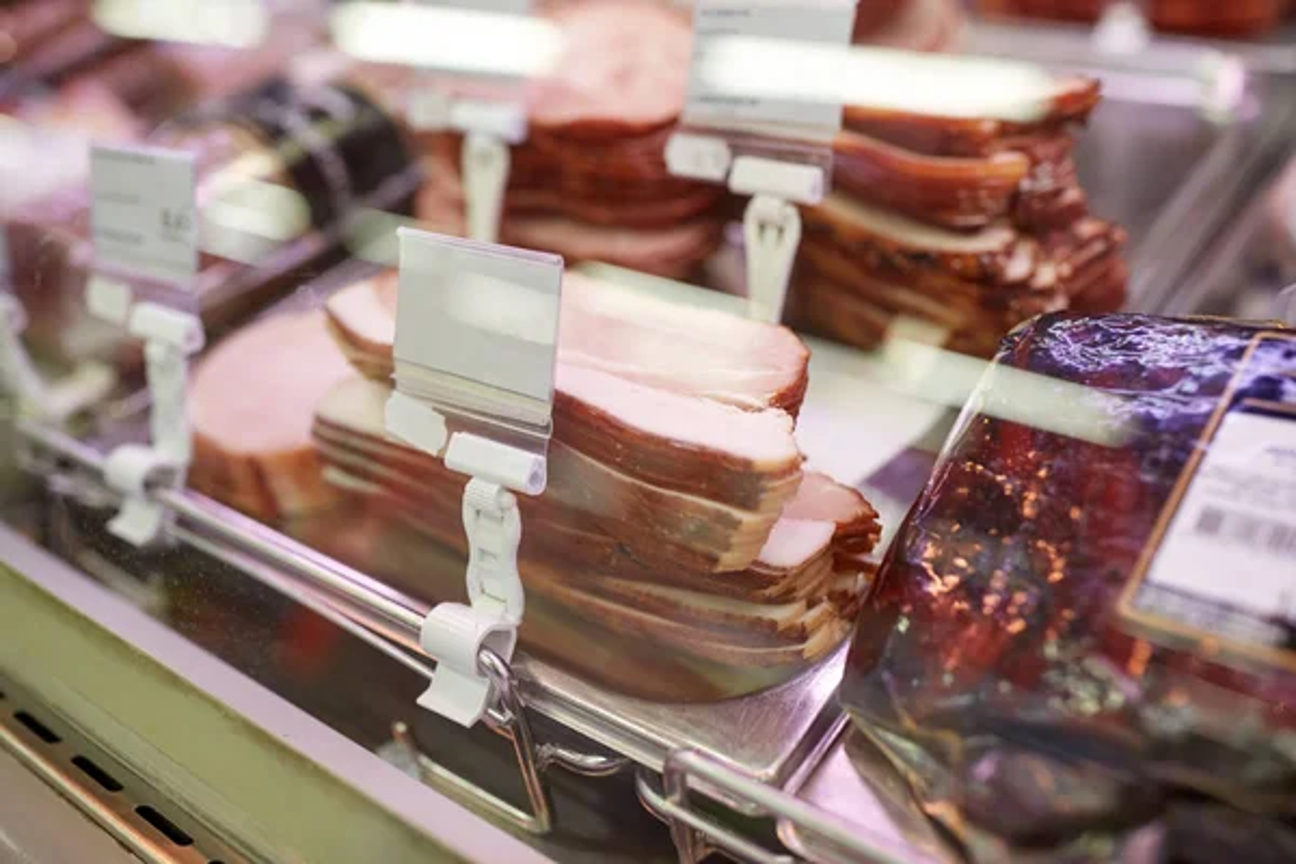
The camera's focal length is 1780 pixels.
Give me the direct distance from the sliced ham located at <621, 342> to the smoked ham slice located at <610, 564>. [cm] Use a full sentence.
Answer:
The sliced ham located at <621, 342> and the smoked ham slice located at <610, 564> sit about 9.9 cm from each other.
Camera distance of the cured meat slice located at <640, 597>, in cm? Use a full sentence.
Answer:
In camera coordinates, the cured meat slice located at <640, 597> has a depth of 74.2 cm.
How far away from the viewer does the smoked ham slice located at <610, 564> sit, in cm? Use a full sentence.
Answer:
From where the picture was taken, the smoked ham slice located at <610, 564> is about 74.7 cm away.
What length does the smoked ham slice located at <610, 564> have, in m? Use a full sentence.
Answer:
Based on the photo, the length of the smoked ham slice located at <610, 564> is estimated at 0.230 m.
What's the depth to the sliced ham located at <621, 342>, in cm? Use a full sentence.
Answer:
From the viewpoint of this photo, the sliced ham located at <621, 342> is 77.4 cm away.
